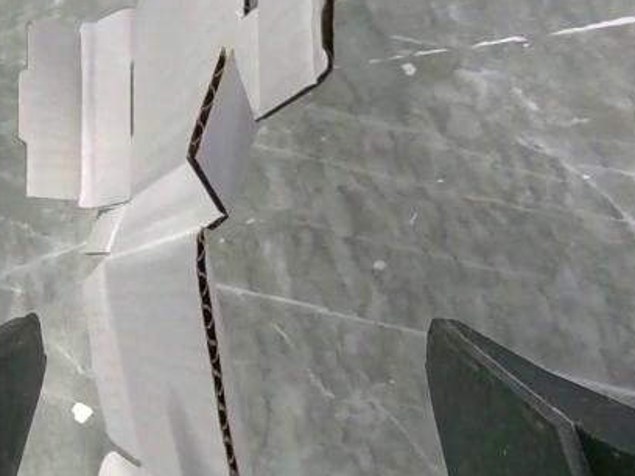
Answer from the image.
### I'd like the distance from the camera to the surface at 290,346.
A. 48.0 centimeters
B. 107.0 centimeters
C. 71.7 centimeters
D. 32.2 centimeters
D

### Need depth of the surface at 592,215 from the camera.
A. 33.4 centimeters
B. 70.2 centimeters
A

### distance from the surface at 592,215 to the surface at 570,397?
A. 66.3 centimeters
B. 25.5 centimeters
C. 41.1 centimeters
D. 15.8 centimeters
B

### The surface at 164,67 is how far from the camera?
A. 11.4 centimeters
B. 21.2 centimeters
B

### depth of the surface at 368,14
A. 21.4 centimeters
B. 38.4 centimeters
B

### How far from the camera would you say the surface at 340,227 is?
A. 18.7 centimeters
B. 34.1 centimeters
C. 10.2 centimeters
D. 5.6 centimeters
B

